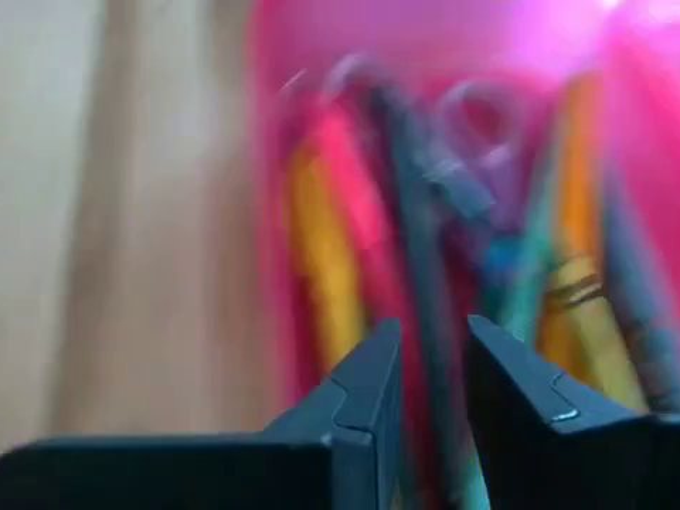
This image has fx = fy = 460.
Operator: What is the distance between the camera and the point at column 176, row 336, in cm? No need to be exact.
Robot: 14 cm from the camera.
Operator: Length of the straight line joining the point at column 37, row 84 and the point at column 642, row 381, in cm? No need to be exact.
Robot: 24 cm
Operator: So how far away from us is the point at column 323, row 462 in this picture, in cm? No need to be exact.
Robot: The point at column 323, row 462 sits about 4 cm away.
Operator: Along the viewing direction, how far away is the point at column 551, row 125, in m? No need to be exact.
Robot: Looks like 0.17 m.
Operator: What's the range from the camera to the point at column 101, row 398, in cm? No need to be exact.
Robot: The camera is 13 cm from the point at column 101, row 398.
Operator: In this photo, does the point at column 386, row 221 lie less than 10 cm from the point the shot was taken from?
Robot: no
